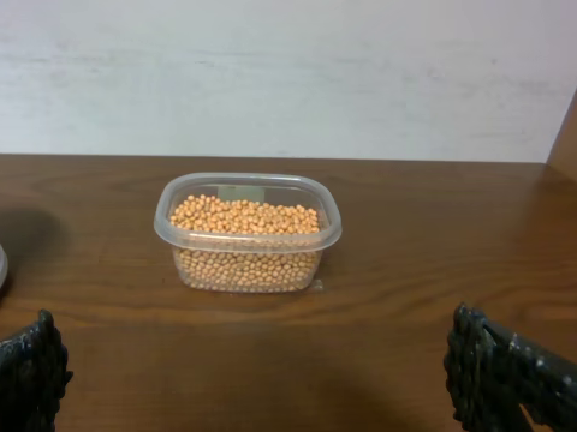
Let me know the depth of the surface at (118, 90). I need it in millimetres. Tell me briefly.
The distance between the lens and the surface at (118, 90) is 532 millimetres.

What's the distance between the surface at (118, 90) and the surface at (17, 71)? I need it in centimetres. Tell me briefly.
Between the surface at (118, 90) and the surface at (17, 71), the distance is 13.5 centimetres.

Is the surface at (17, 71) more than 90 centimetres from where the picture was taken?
No.

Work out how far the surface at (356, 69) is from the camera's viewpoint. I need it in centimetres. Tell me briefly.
The z-distance from the camera to the surface at (356, 69) is 57.7 centimetres.

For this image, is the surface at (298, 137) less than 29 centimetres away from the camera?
No.

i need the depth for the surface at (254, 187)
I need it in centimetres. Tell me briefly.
The estimated depth of the surface at (254, 187) from the camera is 39.4 centimetres.

